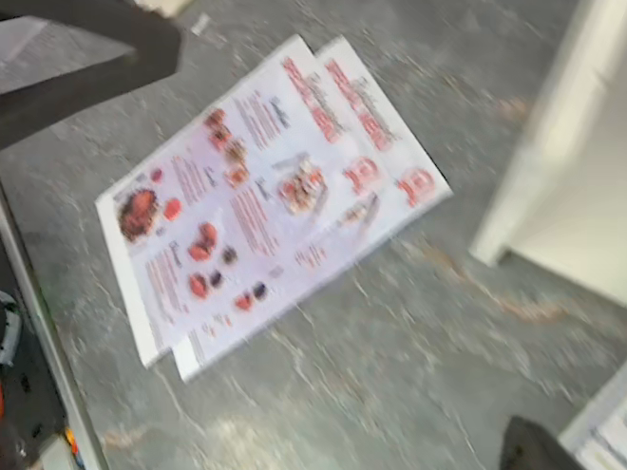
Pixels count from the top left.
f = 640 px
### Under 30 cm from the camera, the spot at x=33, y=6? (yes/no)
Yes.

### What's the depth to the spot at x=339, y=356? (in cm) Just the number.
40.1

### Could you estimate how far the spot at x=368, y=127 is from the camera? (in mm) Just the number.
432

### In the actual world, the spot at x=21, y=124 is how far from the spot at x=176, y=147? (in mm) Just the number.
337

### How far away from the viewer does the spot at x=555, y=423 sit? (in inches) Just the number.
13.8

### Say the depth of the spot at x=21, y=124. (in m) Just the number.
0.160

